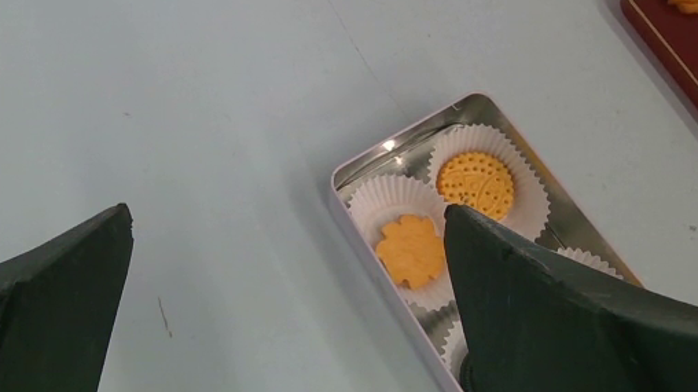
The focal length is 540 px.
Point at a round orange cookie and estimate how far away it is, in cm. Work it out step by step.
Location: (474, 179)
Endpoints: (442, 168), (513, 195)
Size in the image = √((513 − 442)² + (195 − 168)²) = 76 px
Actual size ≈ 4.6 cm
Distance = focal length × actual size / size in the image = 540 × 4.6 / 76 = 32.7 cm
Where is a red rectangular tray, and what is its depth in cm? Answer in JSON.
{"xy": [689, 43], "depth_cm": 38.2}
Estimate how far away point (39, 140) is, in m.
0.374
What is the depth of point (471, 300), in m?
0.126
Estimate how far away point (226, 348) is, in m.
0.320
